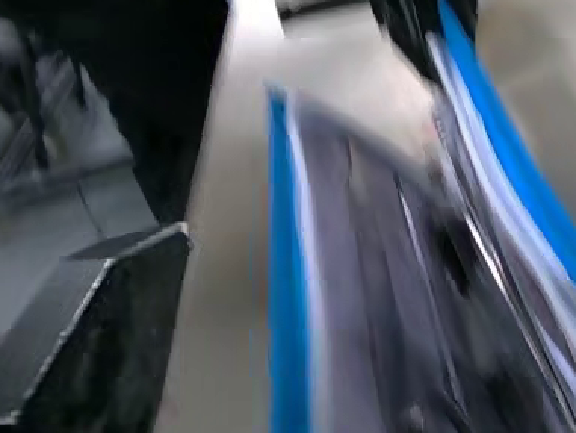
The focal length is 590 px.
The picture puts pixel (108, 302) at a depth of 7.0 cm.
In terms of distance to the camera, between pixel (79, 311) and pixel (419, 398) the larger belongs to pixel (419, 398).
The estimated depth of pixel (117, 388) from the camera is 7.1 cm.
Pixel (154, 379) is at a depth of 8.2 cm.
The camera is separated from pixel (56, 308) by 6.7 cm.
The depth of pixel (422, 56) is 20.6 cm.
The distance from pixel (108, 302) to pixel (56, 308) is 0.5 cm.
